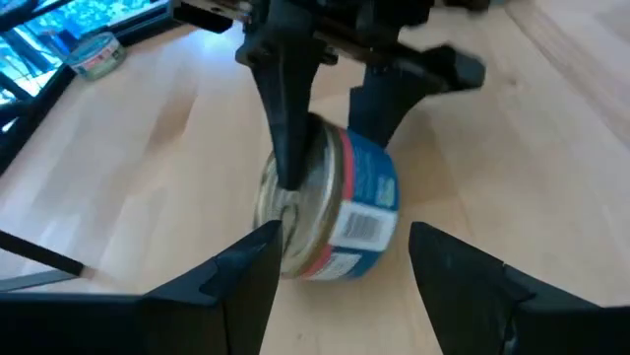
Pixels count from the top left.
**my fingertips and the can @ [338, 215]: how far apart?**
approx. 0.025 meters

